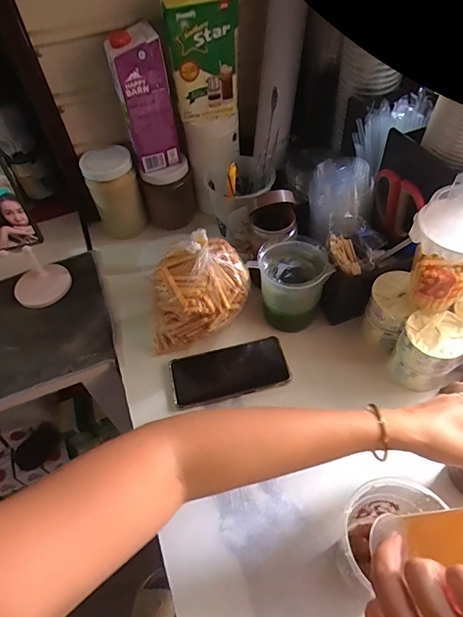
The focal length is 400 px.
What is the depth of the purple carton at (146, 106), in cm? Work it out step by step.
Endpoints: (128, 27), (163, 169)
Physical span ≈ 23.4 cm
Span in the image = sqrt((163 - 128)^2 + (169 - 27)^2) = 146 px
Distance = focal length * physical span / span in the image = 400 * 23.4 / 146 = 64.1 cm
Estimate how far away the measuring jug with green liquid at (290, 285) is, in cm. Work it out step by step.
Endpoints: (291, 238), (291, 332)
Physical span ≈ 14.3 cm
Span in the image = 332 - 238 = 94 px
Distance = focal length * physical span / span in the image = 400 * 14.3 / 94 = 60.9 cm
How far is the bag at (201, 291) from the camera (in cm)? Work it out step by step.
Endpoints: (198, 229), (197, 342)
Physical span ≈ 16.4 cm
Span in the image = sqrt((198 - 197)^2 + (342 - 229)^2) = 113 px
Distance = focal length * physical span / span in the image = 400 * 16.4 / 113 = 58.1 cm
